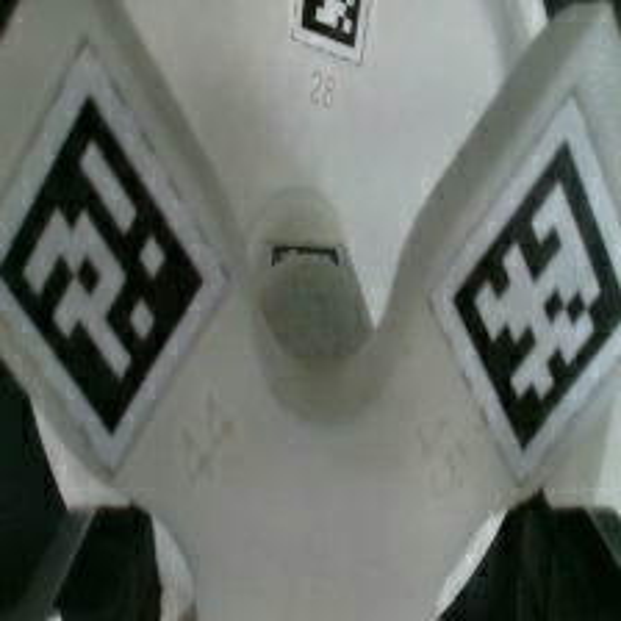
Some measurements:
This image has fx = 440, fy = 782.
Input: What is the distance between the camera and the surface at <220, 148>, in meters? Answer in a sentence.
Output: Seen from the camera, the surface at <220, 148> lies at a depth of 0.163m.
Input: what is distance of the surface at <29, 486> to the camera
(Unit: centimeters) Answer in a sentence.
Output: The surface at <29, 486> sits 18.4cm from the camera.
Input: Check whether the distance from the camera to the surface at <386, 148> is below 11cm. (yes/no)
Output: no
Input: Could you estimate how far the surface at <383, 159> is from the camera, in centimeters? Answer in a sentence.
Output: Relative to the camera, the surface at <383, 159> sits at a depth of 16.7cm.
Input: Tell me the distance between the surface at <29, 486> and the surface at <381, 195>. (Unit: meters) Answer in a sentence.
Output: The 3D distance between the surface at <29, 486> and the surface at <381, 195> comes to 0.161m.
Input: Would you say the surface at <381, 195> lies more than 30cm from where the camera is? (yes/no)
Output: no
